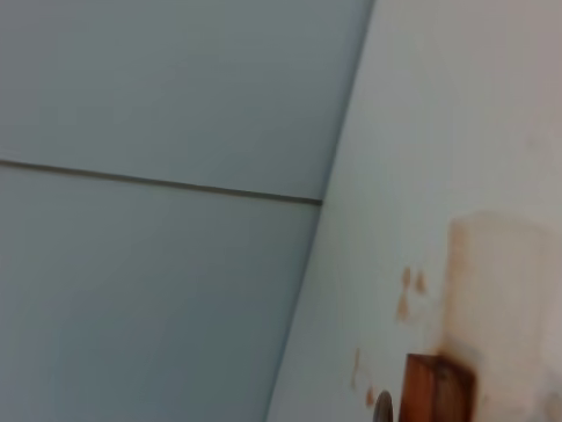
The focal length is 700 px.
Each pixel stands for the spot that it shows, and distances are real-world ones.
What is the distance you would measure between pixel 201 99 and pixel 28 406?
10.03 inches

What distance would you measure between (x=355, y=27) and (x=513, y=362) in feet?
0.879

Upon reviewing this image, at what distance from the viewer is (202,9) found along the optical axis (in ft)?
1.395

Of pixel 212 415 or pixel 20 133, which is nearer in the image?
pixel 20 133

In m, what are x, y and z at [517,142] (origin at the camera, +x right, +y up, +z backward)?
(0.088, 0.025, -0.265)

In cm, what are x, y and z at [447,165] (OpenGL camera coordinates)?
(7.5, 2.0, -31.7)

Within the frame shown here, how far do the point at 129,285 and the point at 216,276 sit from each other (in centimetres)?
6.1

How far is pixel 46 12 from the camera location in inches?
15.89

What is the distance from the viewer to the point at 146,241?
473 millimetres

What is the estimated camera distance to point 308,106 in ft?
1.527

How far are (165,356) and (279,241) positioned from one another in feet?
0.396

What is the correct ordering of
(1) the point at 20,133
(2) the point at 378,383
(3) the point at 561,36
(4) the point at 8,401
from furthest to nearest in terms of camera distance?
1. (4) the point at 8,401
2. (1) the point at 20,133
3. (2) the point at 378,383
4. (3) the point at 561,36

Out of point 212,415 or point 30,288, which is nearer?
point 30,288

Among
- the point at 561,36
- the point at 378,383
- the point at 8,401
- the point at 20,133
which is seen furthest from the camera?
the point at 8,401

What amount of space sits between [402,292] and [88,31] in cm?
23.4

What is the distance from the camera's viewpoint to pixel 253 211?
0.486 m

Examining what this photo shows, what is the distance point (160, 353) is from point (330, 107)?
215mm

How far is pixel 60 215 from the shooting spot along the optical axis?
451mm

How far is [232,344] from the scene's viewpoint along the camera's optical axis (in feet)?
1.718

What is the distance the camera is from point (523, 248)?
0.825 ft

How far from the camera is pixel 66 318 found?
48.0cm

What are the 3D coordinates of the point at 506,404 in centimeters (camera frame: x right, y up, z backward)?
(8.0, -6.8, -24.8)

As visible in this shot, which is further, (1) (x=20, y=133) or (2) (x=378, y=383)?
(1) (x=20, y=133)
